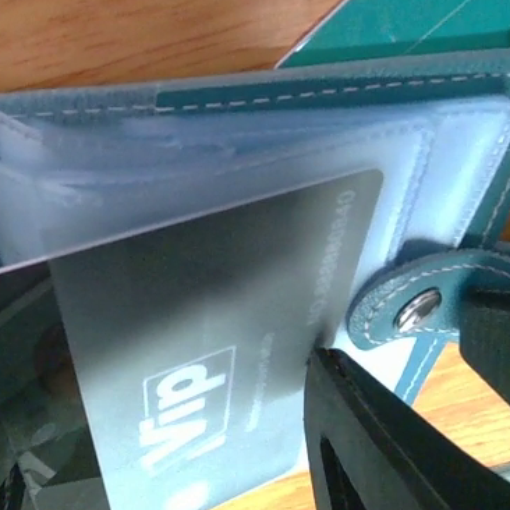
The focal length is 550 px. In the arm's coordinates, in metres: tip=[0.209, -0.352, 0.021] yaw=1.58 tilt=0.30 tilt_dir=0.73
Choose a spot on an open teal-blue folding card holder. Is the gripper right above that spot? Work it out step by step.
Open teal-blue folding card holder: at (361, 88)
Going straight down, the gripper lands at: (179, 377)
Error right in the image ≈ 0.025 m
Error up in the image ≈ 0.050 m
Image right, in the arm's axes = (cos(yaw), sin(yaw)) = (cos(1.58), sin(1.58)) = (-0.009, 1.000)
Image up, in the arm's axes = (-sin(yaw), cos(yaw)) = (-1.000, -0.009)
Move = error right × image right + error up × image up = 0.025 × (-0.009, 1.000) + 0.050 × (-1.000, -0.009) = (-0.050, 0.025) m
New position = tip + move = (0.209, -0.352) + (-0.050, 0.025) = (0.159, -0.327) m
Length of the move = √((-0.050)² + 0.025²) = 0.056 m
Lined up (within 0.02 m)? 0.056 ≥ 0.02, so no
